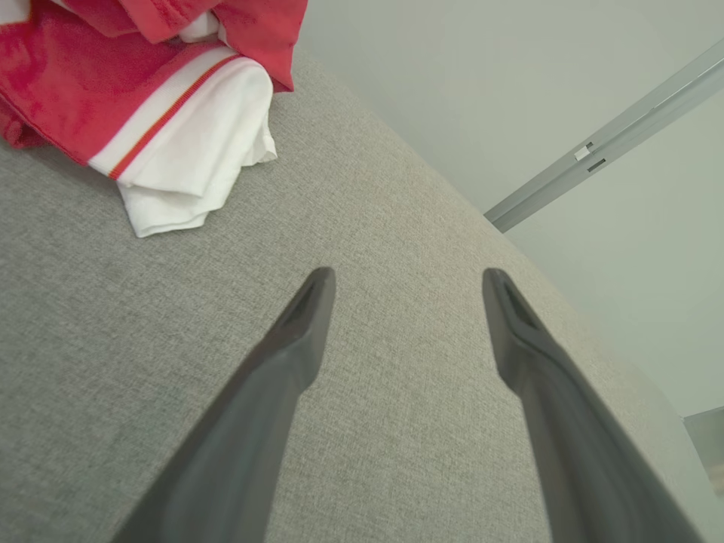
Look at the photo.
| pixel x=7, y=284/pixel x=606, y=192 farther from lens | pixel x=606, y=192 |
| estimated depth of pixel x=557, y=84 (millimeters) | 584 |
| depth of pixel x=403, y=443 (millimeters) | 198 |
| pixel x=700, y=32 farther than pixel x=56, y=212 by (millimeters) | 339 |
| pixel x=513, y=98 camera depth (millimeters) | 614 |
